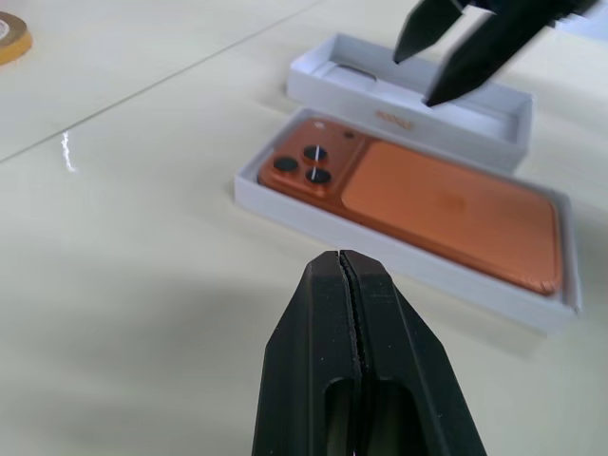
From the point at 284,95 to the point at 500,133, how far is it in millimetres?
176

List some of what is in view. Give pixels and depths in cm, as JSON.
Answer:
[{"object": "white box", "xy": [399, 259], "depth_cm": 19.0}]

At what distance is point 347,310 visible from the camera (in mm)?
68

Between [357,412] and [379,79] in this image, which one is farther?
[379,79]

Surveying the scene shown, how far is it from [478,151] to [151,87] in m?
0.248

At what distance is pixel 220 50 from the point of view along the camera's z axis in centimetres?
34.5

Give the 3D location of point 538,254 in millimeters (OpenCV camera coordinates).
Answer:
(117, 12, 185)

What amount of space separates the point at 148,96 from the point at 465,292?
0.831 feet

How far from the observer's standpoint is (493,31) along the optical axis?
156 millimetres

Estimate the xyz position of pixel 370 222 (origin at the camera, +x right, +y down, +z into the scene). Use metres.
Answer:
(0.034, -0.004, 0.189)

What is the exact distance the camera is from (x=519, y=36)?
155mm

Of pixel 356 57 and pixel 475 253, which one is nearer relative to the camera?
pixel 475 253

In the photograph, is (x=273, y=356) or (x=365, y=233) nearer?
(x=273, y=356)

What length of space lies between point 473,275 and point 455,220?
0.105 ft

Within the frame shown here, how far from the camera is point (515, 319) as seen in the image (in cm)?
17.8

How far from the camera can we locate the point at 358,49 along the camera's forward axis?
341mm

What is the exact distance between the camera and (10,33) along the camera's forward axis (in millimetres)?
302

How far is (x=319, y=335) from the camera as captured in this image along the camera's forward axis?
0.205 feet
